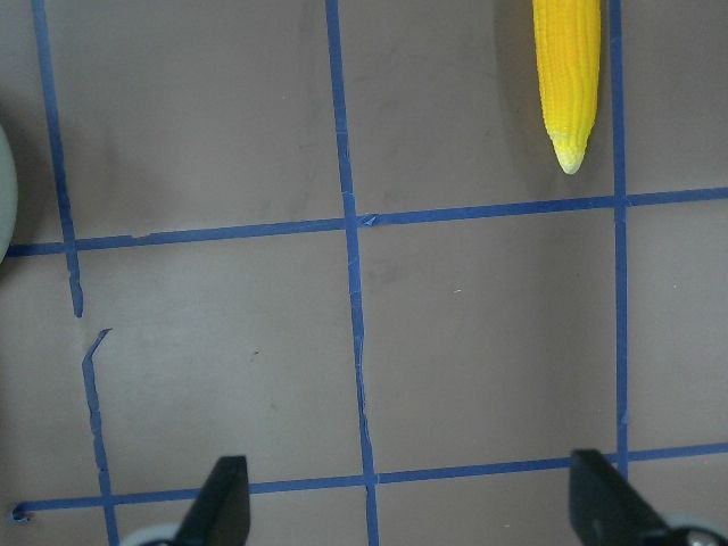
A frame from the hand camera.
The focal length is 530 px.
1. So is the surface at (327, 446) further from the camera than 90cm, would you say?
no
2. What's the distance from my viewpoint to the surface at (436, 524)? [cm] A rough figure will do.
50cm
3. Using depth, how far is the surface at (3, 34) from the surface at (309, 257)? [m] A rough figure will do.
0.31m
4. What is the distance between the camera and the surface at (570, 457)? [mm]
509mm
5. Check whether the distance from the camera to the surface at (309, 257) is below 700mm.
yes
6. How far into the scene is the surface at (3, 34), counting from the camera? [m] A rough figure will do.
0.43m
